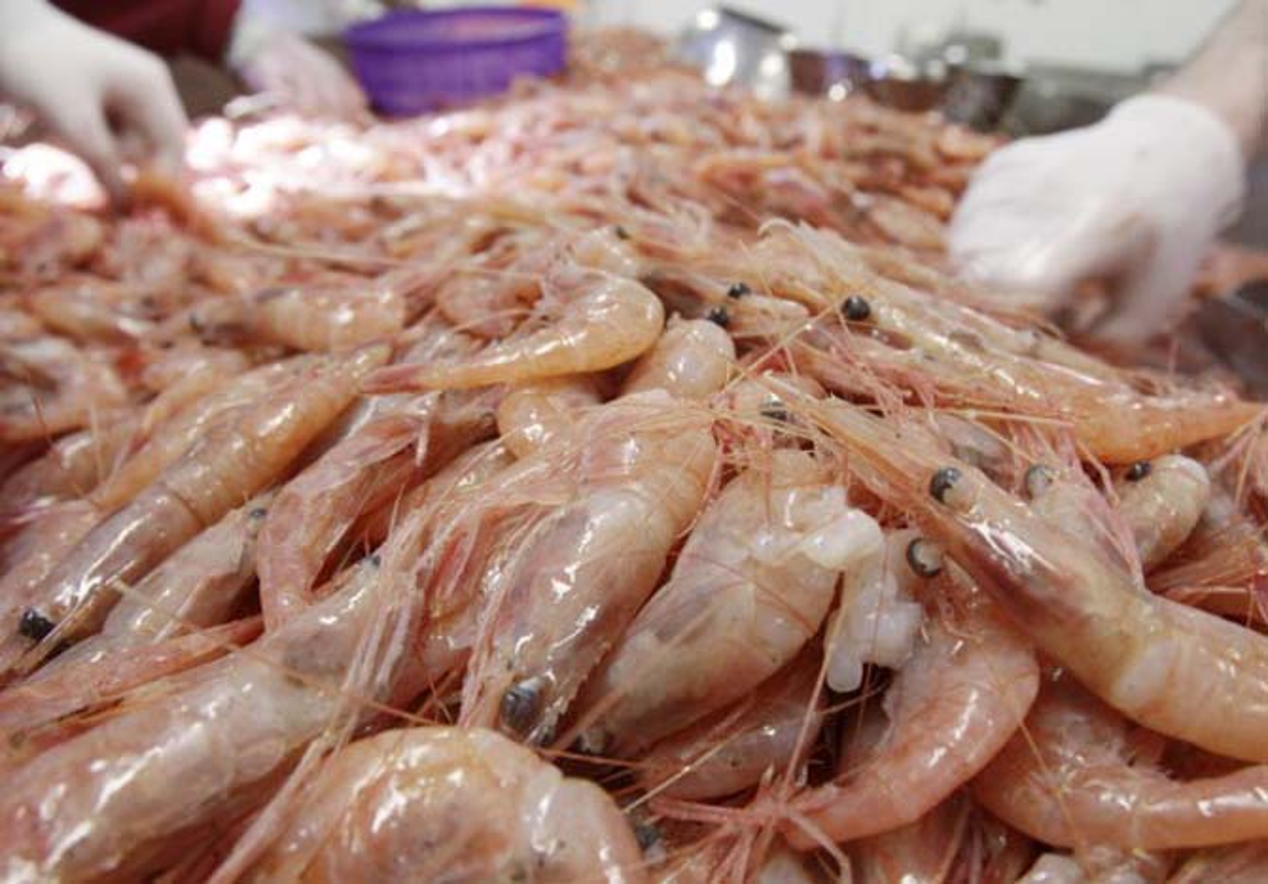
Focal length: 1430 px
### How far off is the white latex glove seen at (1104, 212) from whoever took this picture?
Depth: 49.8 cm.

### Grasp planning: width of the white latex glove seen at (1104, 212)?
About 10.7 cm.

